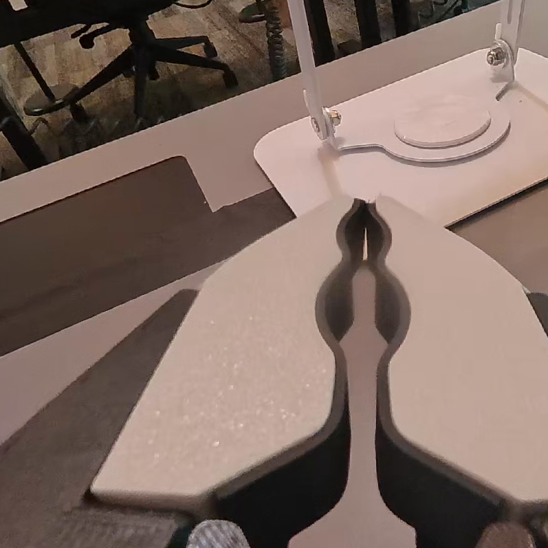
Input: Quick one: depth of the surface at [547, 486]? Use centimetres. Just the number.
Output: 6.2
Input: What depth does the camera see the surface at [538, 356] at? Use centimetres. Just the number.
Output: 7.8
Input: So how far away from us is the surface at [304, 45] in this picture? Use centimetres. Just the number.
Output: 30.3
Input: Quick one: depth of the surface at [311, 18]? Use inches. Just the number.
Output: 73.4
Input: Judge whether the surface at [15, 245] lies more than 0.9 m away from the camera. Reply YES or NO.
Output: NO
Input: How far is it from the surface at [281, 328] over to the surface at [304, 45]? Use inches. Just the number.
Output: 10.0
